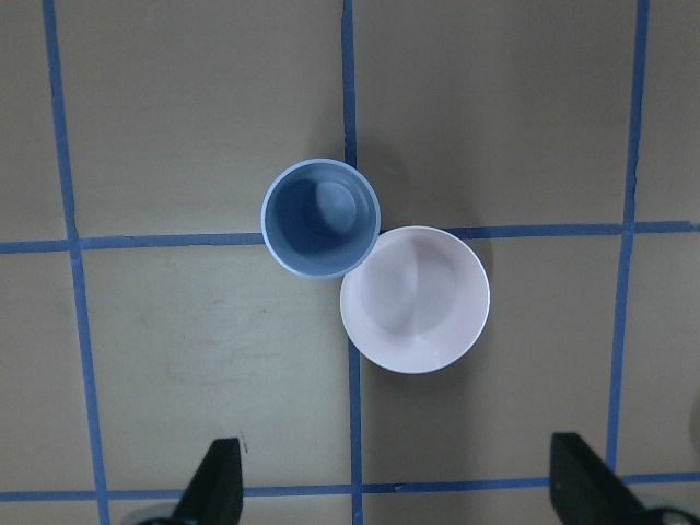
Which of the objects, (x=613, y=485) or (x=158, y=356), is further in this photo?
(x=158, y=356)

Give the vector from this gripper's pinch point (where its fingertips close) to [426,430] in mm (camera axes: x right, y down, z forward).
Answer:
(55, 97, 311)

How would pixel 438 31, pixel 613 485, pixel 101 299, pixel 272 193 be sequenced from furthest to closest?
pixel 101 299 → pixel 438 31 → pixel 272 193 → pixel 613 485

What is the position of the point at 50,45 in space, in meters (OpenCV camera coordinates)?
(-0.245, -0.178, 0.409)

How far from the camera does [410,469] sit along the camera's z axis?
47.7 centimetres

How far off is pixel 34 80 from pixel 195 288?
213 mm

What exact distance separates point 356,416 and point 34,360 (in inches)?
11.58

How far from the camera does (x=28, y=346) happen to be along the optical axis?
0.452m

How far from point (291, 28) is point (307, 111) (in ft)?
0.214

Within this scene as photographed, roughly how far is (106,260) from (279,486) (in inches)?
10.22

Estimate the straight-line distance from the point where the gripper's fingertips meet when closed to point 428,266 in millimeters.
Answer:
291

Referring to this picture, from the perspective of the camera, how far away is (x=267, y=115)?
42.1 centimetres

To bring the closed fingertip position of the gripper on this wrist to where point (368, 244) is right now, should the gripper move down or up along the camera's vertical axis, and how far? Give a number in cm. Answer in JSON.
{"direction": "up", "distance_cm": 7.1}

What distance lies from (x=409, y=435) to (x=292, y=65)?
0.343 metres

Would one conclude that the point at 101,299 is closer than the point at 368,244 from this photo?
No

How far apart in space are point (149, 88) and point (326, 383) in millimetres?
294

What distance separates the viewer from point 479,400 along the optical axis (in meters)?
0.467

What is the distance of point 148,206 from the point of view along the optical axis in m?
0.432

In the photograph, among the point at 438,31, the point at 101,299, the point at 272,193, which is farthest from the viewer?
the point at 101,299

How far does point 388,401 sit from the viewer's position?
46.6 cm

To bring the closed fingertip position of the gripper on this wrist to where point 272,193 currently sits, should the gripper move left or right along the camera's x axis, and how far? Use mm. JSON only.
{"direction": "left", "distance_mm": 65}

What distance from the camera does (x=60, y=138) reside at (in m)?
0.422

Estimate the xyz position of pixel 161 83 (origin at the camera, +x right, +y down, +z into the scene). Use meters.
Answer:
(-0.157, -0.148, 0.415)

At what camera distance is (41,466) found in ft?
1.547

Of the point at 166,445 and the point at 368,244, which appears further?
the point at 166,445

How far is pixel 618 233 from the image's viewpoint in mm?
441

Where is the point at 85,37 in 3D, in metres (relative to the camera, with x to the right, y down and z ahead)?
(-0.216, -0.184, 0.409)
